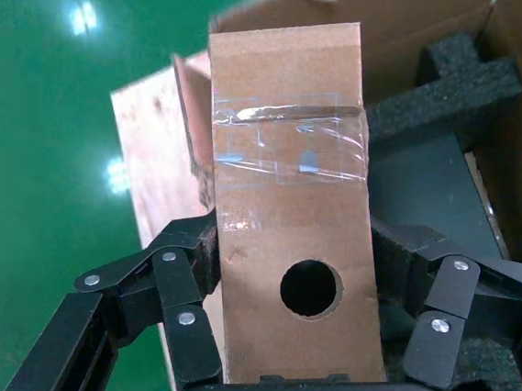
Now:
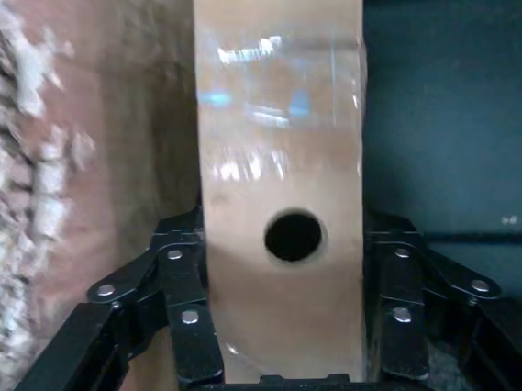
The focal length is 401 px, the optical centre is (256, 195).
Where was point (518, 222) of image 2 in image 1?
hidden
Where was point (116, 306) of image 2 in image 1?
on the gripper
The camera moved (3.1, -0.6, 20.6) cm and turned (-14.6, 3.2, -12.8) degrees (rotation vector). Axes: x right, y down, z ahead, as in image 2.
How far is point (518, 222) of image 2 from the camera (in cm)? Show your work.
Match in image 1: hidden, so can't triangulate
Estimated depth ≈ 25.8 cm
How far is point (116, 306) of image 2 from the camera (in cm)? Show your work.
Match in image 1: it moves with the camera, so can't triangulate
Estimated depth ≈ 10.2 cm
